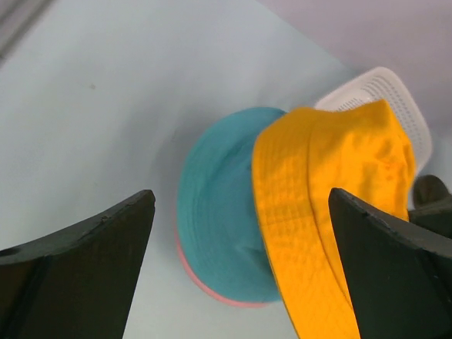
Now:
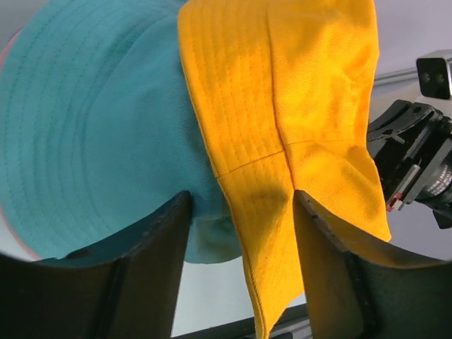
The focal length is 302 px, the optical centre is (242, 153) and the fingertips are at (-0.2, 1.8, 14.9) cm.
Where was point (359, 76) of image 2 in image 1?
[389, 160]
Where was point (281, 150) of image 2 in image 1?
[311, 213]
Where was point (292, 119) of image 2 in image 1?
[321, 193]
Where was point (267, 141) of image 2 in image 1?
[300, 207]
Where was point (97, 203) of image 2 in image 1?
[215, 243]
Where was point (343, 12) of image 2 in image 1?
[367, 119]
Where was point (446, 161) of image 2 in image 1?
out of view
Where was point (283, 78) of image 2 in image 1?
[314, 168]
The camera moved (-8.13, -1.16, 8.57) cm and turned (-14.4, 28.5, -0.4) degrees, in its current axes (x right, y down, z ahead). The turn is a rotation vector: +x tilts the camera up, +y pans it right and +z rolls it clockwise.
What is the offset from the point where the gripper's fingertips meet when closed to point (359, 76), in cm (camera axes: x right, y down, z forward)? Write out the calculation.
In image 1: (389, 160)
Lens distortion: small
With the camera's turn undone = (389, 160) rotated by (14.4, -28.5, 0.4) degrees = (230, 85)
Shift in x = 230 - 359 = -129 px
Pixels from centre = 230 - 242 = -12 px
Depth = (focal length * move right - pixels from centre * move ahead) / shift = (302 * (-8.13) - (-12) * 8.57) / (-129) = (-2455.26 - (-102.84)) / (-129) = -2352.42 / (-129) = 18.2 cm
Right of the camera = (x - centre x) * depth / focal length = (359 - 242) * 18.2 / 302 = 7.1 cm
Down from the camera = (y - centre y) * depth / focal length = (76 - 153) * 18.2 / 302 = -4.6 cm
From the fingertips = (right, down, depth) - fingertips = (7.1, -4.6, 18.2) - (-0.2, 1.8, 14.9) = (7.3, -6.4, 3.3) cm
Would the fingertips close on that exact spot? no
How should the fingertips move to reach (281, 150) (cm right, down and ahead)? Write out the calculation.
In image 1: (311, 213)
Lens distortion: small
With the camera's turn undone = (311, 213) rotated by (14.4, -28.5, 0.4) degrees = (157, 135)
Shift in x = 157 - 281 = -124 px
Pixels from centre = 157 - 242 = -85 px
Depth = (focal length * move right - pixels from centre * move ahead) / shift = (302 * (-8.13) - (-85) * 8.57) / (-124) = (-2455.26 - (-728.45)) / (-124) = -1726.81 / (-124) = 13.9 cm
Right of the camera = (x - centre x) * depth / focal length = (281 - 242) * 13.9 / 302 = 1.8 cm
Down from the camera = (y - centre y) * depth / focal length = (150 - 153) * 13.9 / 302 = -0.1 cm
From the fingertips = (right, down, depth) - fingertips = (1.8, -0.1, 13.9) - (-0.2, 1.8, 14.9) = (2.0, -1.9, -1.0) cm
Would the fingertips close on that exact spot? no
